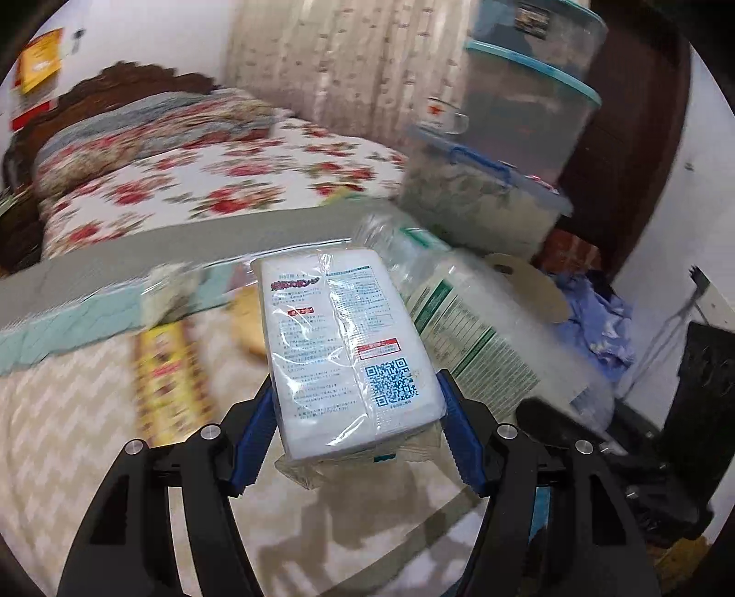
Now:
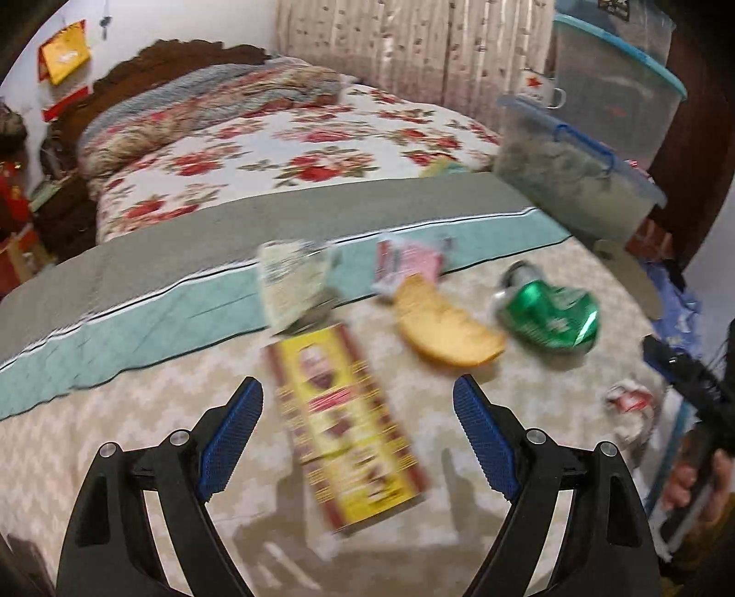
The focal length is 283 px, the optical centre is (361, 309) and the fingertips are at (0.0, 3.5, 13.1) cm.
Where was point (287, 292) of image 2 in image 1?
[160, 299]
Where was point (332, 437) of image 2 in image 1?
[159, 394]
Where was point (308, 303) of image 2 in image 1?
[168, 305]
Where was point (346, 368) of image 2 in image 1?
[179, 349]
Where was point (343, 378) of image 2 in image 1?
[175, 355]
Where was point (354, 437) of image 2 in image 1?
[173, 395]
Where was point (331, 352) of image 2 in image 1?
[173, 337]
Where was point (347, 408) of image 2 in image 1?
[173, 376]
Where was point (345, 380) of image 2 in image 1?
[176, 356]
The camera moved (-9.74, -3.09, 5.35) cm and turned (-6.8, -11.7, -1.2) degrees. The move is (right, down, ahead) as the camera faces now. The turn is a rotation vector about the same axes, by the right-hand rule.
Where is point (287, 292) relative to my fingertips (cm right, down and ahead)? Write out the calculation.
In image 1: (160, 299)
Lens distortion: too large to triangulate
Depth ≈ 22.3 cm
Right of the camera ≈ -6.0 cm
Down from the camera ≈ -1.3 cm
Offset = (right, down, depth) - fingertips = (-6.0, -1.3, 22.3) - (0.0, 3.5, 13.1) = (-6.0, -4.8, 9.2) cm
Between the fingers? no
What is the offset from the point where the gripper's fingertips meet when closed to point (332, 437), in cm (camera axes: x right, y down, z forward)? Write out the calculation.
In image 1: (159, 394)
Lens distortion: too large to triangulate
Depth ≈ 14.2 cm
Right of the camera ≈ -1.5 cm
Down from the camera ≈ 7.0 cm
Offset = (right, down, depth) - fingertips = (-1.5, 7.0, 14.2) - (0.0, 3.5, 13.1) = (-1.5, 3.5, 1.1) cm
Between the fingers? no
